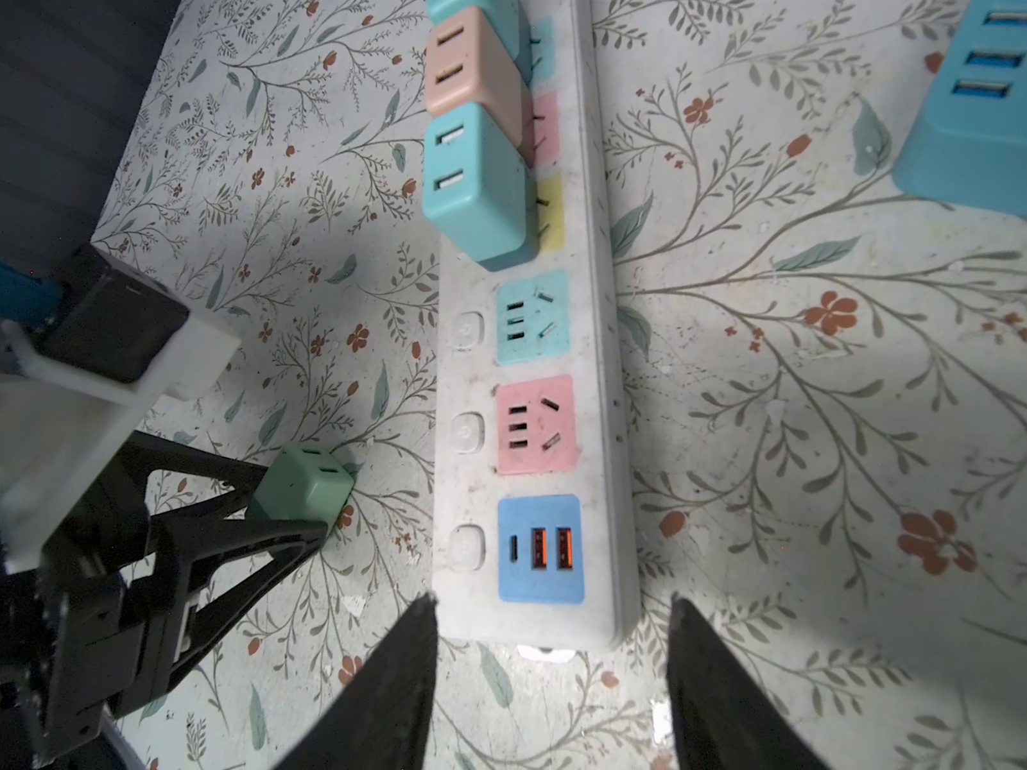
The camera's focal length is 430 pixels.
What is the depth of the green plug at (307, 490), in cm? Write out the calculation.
Actual span ≈ 4.4 cm
Edge pixels: (263, 477), (346, 502)
Span in the image = √((346 − 263)² + (502 − 477)²) = 87 px
Depth = focal length × actual span / span in the image = 430 × 4.4 / 87 = 21.7 cm
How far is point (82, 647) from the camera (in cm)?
13.7
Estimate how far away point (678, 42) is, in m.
0.210
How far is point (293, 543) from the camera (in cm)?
21.1
